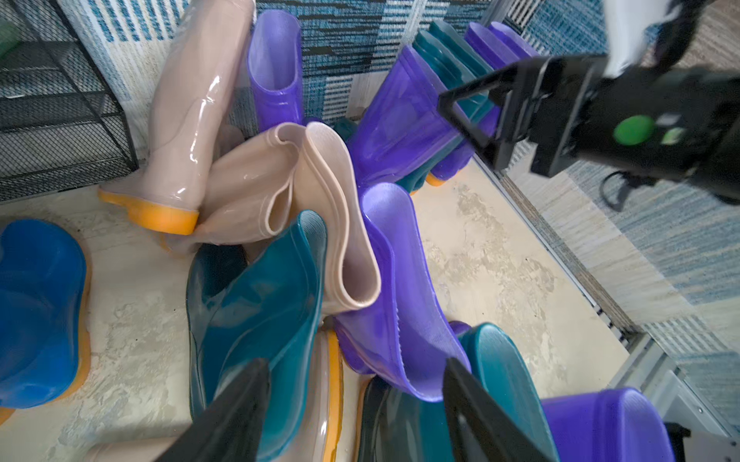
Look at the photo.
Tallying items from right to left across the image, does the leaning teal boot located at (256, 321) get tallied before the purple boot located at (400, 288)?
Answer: No.
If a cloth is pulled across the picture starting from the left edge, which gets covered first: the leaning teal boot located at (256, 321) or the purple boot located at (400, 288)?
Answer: The leaning teal boot.
